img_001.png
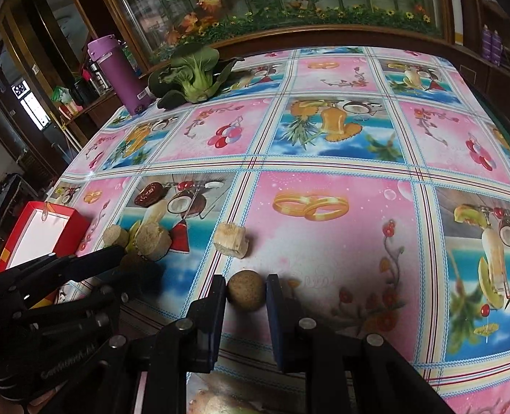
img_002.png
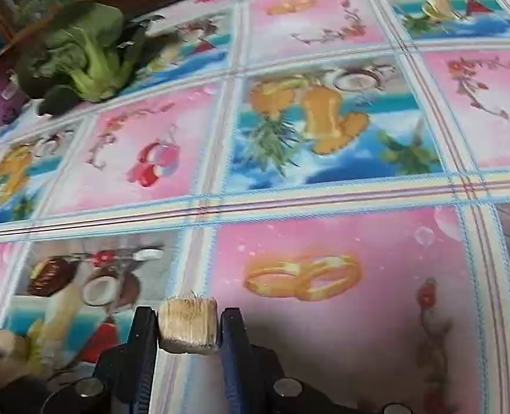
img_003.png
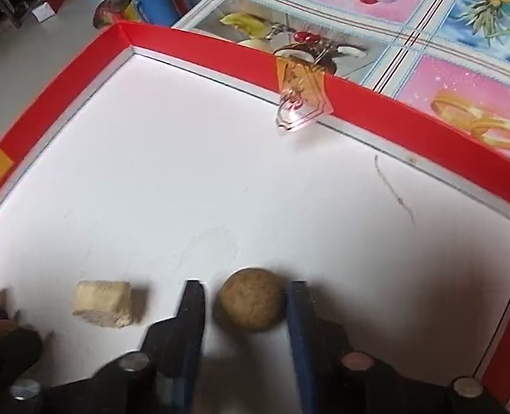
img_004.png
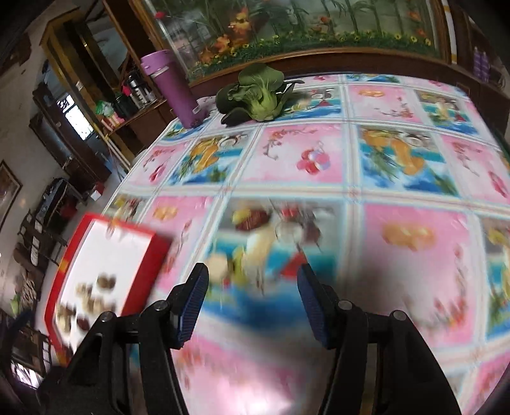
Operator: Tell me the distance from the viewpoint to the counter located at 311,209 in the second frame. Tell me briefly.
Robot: 17.7 cm.
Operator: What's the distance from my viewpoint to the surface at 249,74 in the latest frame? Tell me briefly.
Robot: Roughly 24.9 cm.
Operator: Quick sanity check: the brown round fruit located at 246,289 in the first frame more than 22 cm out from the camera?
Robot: no
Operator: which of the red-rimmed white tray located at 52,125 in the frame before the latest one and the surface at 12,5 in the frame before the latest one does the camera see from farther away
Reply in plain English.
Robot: Farther: the surface at 12,5 in the frame before the latest one
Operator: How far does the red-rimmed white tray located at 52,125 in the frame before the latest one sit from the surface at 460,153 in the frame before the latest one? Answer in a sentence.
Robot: I'd say 21.3 cm.
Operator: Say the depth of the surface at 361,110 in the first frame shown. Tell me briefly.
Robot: Roughly 20.7 cm.
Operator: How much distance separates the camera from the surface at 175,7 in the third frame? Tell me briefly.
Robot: Roughly 139.0 cm.
